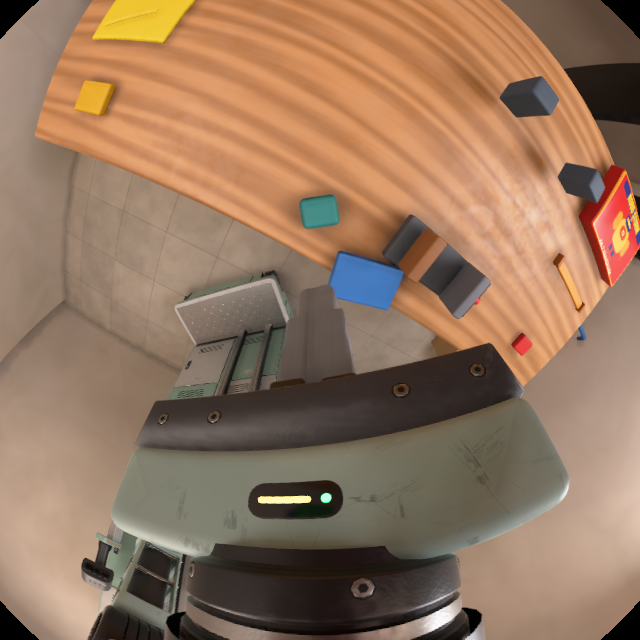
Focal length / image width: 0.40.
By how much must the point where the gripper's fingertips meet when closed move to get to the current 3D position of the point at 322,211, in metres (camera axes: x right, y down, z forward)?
(0.004, -0.159, 0.225)

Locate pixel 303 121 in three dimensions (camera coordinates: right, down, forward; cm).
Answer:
(-2.6, -31.5, 32.2)

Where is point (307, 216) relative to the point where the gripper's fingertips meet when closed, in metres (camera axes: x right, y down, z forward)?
(-0.019, -0.152, 0.229)

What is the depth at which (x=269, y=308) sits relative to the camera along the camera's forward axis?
1190 mm

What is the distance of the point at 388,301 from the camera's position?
0.48m

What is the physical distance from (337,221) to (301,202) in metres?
0.07

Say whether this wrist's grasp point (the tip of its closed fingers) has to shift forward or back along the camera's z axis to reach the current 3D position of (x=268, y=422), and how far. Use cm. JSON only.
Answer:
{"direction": "back", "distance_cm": 9.3}

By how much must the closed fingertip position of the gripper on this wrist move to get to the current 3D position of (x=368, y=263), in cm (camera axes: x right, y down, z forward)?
(8.6, -8.9, 28.8)

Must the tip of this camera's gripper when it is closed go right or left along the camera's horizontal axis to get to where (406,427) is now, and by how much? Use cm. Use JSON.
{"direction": "right", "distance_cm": 1.9}

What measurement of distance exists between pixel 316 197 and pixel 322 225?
0.05m

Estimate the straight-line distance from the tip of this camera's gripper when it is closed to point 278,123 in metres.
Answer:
0.35

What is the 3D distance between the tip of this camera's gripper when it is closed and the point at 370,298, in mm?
342

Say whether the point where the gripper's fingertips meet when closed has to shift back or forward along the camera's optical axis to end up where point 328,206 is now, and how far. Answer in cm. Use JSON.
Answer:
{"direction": "forward", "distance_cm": 22.0}

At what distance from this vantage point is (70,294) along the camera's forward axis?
127.7 cm

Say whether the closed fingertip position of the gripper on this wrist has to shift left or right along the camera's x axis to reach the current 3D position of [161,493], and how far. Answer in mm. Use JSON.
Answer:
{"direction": "left", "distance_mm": 38}

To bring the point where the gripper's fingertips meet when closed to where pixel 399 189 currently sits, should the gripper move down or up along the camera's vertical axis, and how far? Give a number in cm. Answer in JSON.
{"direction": "up", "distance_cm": 21.2}

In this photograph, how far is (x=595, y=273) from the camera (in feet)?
1.46

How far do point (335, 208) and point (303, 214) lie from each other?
5.1 cm

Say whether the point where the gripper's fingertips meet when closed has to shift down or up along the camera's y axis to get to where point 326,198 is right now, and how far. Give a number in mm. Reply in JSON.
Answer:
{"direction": "up", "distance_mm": 177}

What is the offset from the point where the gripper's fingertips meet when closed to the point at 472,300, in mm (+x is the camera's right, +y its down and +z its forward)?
(256, -22, 225)
